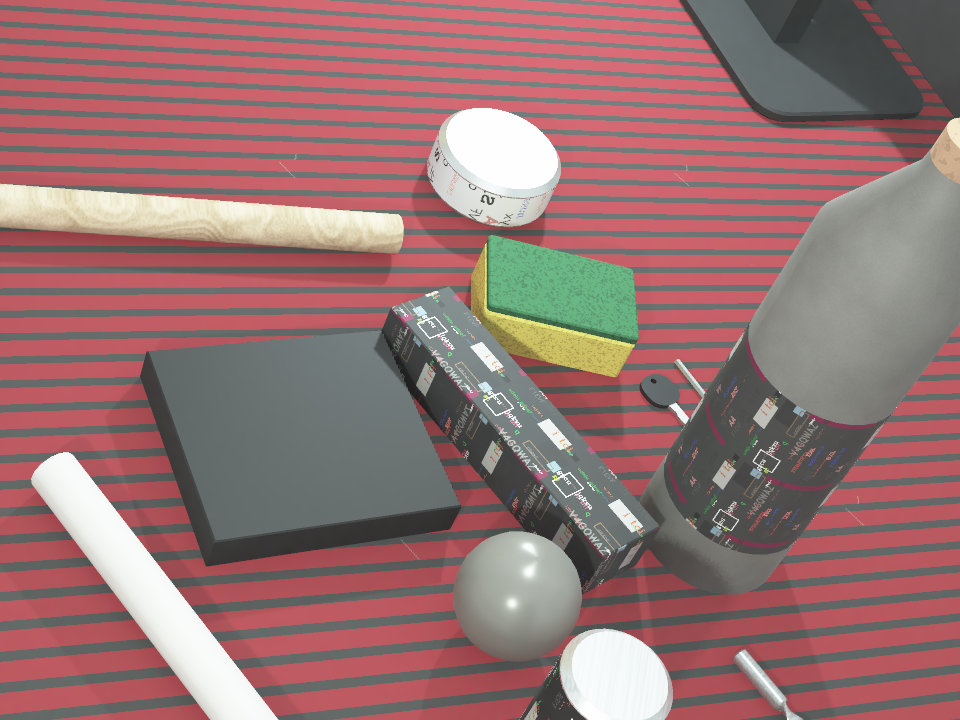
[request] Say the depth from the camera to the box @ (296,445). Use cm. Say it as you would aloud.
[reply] Ninety-four centimetres
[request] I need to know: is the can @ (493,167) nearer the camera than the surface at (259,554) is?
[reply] No
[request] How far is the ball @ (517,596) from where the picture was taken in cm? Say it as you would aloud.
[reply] Eighty-seven centimetres
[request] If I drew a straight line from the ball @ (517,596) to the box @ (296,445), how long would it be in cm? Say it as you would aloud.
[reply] Fifteen centimetres
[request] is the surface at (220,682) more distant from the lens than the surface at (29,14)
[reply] No
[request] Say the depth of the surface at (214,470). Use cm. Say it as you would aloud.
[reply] Ninety-one centimetres
